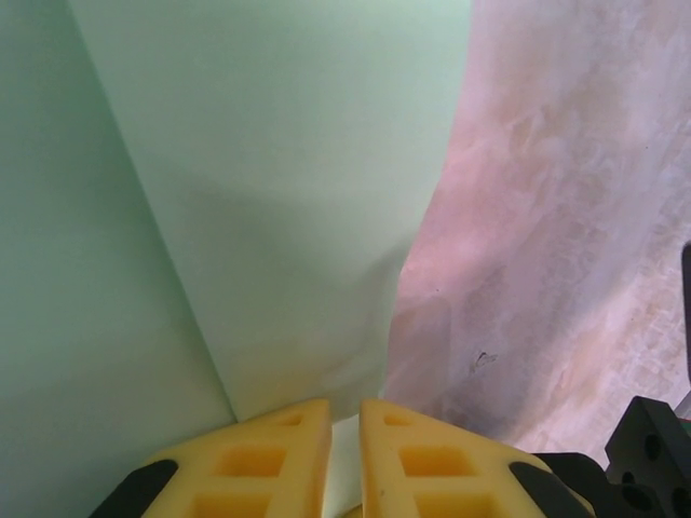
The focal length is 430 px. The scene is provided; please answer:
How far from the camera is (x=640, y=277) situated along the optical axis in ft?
0.678

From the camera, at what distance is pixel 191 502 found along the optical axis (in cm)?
5.6

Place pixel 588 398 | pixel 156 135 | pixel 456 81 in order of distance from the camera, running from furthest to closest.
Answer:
pixel 588 398, pixel 456 81, pixel 156 135

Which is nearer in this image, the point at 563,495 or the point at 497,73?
the point at 563,495

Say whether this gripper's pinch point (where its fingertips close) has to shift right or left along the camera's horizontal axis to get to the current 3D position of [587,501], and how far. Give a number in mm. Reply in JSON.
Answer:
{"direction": "right", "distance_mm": 51}

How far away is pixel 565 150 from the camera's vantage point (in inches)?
4.82

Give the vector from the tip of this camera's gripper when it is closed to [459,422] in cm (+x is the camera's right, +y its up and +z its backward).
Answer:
(3.8, -1.7, -4.1)

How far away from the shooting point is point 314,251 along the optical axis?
77 millimetres

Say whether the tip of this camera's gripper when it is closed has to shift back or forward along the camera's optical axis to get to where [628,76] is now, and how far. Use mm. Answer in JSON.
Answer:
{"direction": "forward", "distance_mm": 39}

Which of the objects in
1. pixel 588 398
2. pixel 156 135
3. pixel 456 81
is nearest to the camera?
pixel 156 135

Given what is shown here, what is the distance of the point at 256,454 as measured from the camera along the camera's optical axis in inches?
2.76

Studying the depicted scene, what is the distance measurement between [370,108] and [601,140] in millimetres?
100

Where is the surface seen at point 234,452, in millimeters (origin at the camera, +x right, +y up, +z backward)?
(-17, -31, -70)

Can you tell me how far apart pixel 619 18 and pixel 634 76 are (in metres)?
0.025

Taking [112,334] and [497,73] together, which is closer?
[112,334]

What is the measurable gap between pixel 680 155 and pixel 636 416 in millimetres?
136

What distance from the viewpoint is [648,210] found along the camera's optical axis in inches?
7.20

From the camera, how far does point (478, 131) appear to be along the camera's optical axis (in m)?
0.096

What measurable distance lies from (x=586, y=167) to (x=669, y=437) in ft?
0.261

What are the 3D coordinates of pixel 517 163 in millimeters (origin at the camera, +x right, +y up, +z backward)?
(46, 26, -109)

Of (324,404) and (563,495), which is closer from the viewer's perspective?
(563,495)

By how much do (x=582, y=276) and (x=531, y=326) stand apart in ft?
0.112

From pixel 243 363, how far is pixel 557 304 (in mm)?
124

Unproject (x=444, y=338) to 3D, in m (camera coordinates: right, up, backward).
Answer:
(0.028, -0.020, -0.114)

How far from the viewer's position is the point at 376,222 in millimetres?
84

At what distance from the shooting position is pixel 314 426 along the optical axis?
0.248 ft

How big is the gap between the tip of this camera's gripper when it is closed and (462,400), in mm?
54
